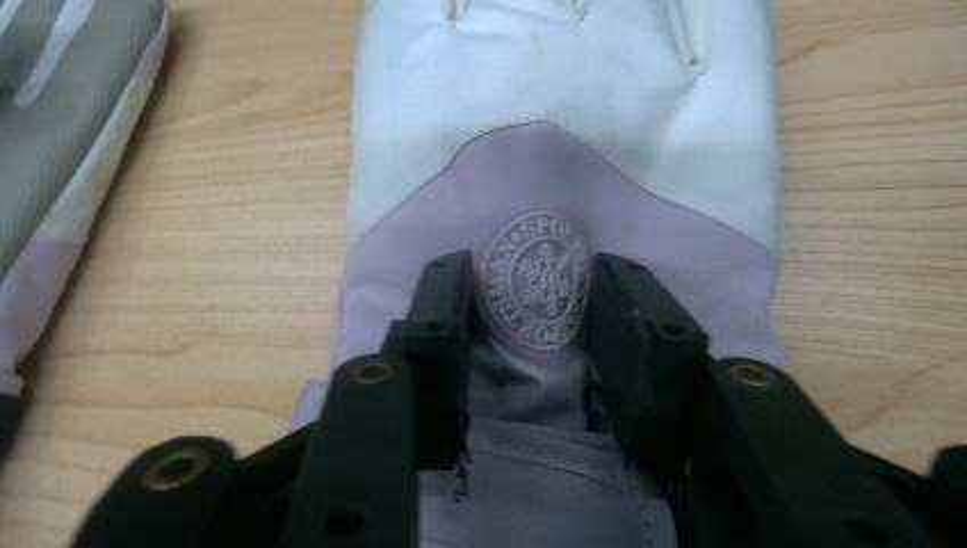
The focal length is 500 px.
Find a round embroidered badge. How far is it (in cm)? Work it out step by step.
Pixel: (534, 259)
Edges: (534, 213), (534, 350)
Apparent span = 350 - 213 = 137 px
True span ≈ 2.5 cm
Distance from the camera = focal length × true span / apparent span = 500 × 2.5 / 137 = 9.1 cm
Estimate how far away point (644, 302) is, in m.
0.08
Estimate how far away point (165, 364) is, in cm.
14.2
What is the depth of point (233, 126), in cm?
17.0
